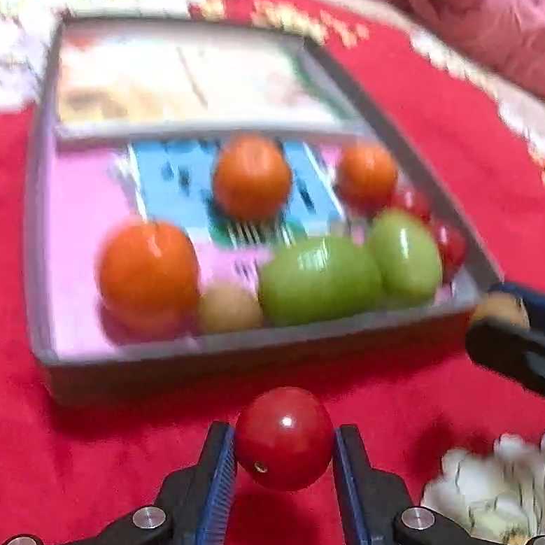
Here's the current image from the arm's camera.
Input: What's the actual width across the cherry tomato near x=283, y=434? Round it.
Output: Around 1in.
Input: between the tray near x=85, y=181 and the cherry tomato near x=283, y=434 which is further from camera
Output: The tray.
Input: How far do you reckon the cherry tomato near x=283, y=434 is from the tray near x=85, y=181? Round it.
Output: Around 7in.
